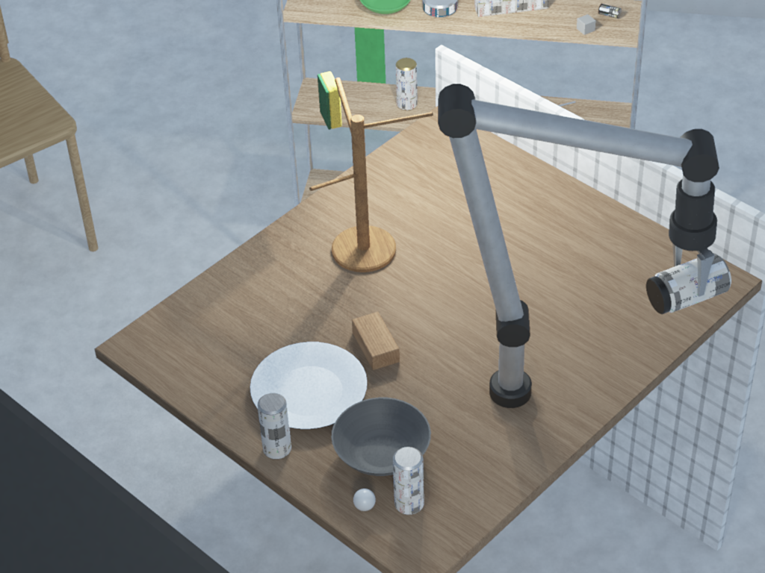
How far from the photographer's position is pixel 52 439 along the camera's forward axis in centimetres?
278.0

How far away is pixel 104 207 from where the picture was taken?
4992mm

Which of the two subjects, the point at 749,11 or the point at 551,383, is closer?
the point at 551,383

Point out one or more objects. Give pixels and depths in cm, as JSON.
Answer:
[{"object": "ball", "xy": [364, 500], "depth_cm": 297.8}, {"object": "bowl", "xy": [379, 433], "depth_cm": 312.8}]

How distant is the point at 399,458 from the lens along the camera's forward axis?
2.92 m

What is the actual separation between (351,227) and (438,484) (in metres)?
0.72

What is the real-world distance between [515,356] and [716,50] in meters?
2.67

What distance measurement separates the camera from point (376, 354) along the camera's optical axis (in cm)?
322.6

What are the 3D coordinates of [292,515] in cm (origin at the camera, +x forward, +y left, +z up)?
(414.6, 22.4, -57.0)

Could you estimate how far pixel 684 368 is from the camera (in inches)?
146.93

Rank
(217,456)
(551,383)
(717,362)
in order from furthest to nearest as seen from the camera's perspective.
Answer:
1. (217,456)
2. (717,362)
3. (551,383)

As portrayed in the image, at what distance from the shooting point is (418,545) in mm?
2947

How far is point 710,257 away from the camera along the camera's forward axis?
285.7 cm

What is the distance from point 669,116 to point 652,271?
1.90 meters

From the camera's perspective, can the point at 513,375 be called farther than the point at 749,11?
No

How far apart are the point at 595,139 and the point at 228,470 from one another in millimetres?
1848

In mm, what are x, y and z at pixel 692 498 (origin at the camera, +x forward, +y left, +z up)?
(3981, -743, -507)

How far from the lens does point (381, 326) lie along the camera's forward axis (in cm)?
328.0
